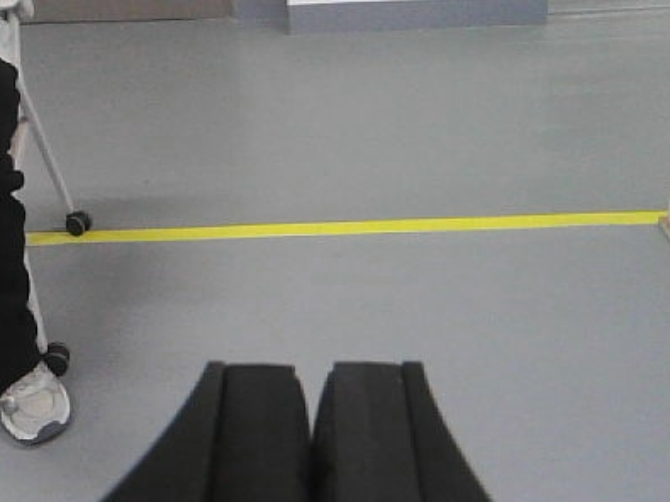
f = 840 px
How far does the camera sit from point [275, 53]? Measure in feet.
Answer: 9.6
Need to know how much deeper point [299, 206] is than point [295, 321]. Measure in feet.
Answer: 1.3
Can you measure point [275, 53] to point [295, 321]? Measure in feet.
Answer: 5.1
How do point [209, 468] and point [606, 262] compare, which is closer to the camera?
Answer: point [209, 468]
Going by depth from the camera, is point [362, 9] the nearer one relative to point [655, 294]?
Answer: No.
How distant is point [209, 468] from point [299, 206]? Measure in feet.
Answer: 6.2
